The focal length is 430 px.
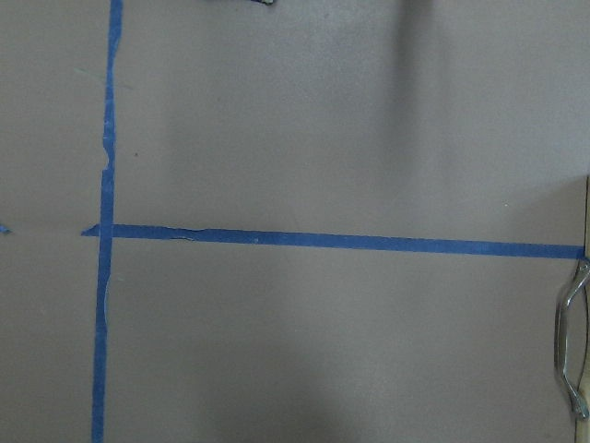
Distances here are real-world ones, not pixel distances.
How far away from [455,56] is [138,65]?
9.20 inches

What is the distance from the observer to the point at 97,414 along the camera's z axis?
323mm

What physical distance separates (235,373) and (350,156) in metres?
0.18

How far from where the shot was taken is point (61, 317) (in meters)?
0.32

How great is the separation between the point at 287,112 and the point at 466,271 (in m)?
0.18

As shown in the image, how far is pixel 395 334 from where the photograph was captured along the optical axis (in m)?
0.32

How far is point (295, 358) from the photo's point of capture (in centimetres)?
31.9

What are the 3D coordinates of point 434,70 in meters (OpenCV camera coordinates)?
(0.101, -0.109, 0.312)

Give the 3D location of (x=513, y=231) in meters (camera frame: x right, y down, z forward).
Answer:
(0.160, 0.008, 0.314)

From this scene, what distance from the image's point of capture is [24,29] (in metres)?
0.32

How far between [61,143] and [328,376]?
0.869ft

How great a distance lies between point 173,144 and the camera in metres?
0.32

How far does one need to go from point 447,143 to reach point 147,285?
0.808ft

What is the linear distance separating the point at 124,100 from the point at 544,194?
317mm

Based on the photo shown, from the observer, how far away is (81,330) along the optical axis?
1.055 ft

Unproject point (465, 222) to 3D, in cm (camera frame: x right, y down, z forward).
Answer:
(12.4, 0.2, 31.4)

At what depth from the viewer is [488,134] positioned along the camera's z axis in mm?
313

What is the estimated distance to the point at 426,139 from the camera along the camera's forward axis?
31.4 cm
